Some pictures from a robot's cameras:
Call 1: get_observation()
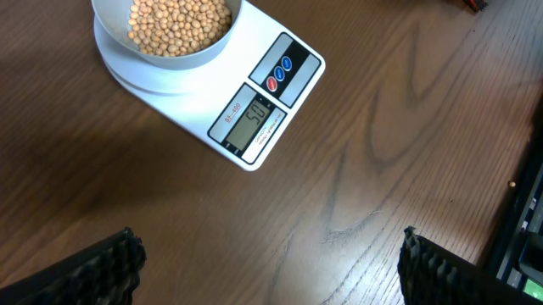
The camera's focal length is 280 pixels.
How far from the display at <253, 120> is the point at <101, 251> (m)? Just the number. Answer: 0.214
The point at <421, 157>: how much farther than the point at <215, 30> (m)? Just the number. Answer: 0.064
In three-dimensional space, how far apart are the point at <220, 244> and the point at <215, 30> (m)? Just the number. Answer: 0.205
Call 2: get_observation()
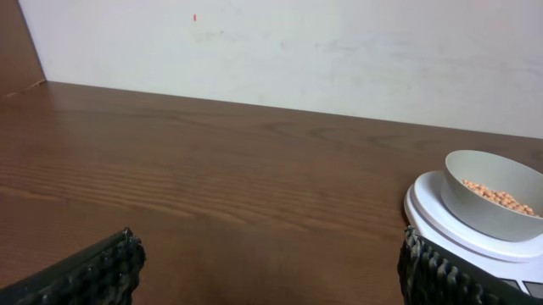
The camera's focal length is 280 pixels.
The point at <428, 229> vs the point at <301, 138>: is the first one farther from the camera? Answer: no
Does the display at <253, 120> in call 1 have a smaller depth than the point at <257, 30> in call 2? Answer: yes
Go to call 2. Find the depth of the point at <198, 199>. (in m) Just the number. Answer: 0.345
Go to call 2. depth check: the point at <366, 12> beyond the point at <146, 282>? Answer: yes
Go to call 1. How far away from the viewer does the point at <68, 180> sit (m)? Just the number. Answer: 0.265
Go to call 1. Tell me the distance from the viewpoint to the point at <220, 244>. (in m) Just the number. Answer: 0.274
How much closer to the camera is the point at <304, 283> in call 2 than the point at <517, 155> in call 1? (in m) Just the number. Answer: 0.075
